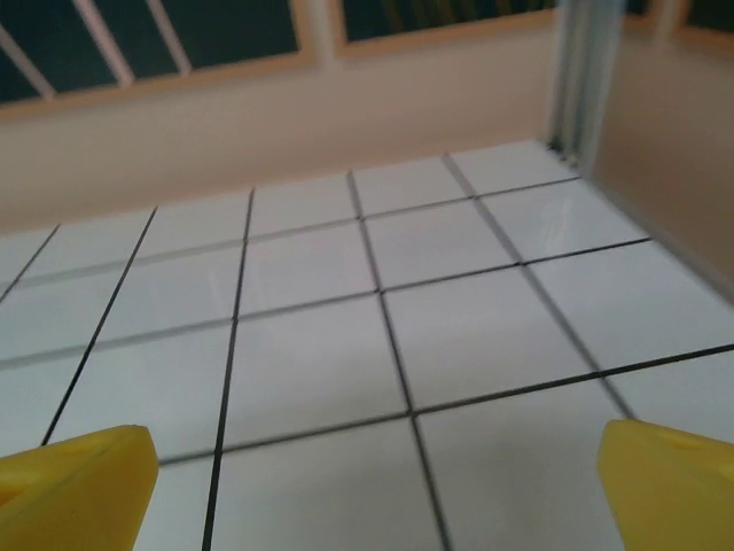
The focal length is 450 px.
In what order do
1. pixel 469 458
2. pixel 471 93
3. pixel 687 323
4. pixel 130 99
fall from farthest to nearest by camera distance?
pixel 471 93
pixel 130 99
pixel 687 323
pixel 469 458

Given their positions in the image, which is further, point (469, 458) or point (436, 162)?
point (436, 162)

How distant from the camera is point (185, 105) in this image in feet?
1.42

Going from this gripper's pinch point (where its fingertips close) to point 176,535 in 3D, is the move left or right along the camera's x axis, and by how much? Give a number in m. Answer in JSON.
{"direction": "left", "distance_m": 0.086}

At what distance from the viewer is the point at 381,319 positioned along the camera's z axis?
0.29 m

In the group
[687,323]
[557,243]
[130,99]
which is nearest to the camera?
[687,323]

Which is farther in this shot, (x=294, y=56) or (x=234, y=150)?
(x=234, y=150)

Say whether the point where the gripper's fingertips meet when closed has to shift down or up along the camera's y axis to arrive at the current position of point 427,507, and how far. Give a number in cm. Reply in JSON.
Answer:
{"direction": "down", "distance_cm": 6.4}

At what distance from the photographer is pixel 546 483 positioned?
0.20m

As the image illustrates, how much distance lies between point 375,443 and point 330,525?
4.3 centimetres

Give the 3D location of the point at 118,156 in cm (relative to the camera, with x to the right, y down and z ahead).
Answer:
(-24.9, -12.4, 45.1)

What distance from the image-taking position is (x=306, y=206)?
420mm

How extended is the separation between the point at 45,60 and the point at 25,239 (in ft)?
0.55

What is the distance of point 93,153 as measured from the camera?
44.6cm

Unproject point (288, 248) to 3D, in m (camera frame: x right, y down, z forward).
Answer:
(-0.063, -0.026, 0.367)

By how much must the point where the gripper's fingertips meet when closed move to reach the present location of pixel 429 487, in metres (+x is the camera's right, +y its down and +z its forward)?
(0.026, 0.058, 0.108)

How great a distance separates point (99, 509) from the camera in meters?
0.08

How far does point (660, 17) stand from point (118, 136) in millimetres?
496

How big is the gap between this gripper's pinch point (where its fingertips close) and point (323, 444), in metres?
0.14

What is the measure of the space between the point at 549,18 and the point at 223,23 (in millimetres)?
312

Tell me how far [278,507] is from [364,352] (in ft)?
0.32

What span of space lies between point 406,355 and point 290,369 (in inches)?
2.70

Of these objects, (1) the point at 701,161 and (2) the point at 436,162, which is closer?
(1) the point at 701,161

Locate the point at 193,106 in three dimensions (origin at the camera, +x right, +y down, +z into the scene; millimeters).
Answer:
(-168, -168, 435)

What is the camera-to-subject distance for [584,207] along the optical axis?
36.2cm

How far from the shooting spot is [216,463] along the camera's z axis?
224 millimetres

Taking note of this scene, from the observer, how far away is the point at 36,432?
0.25 meters
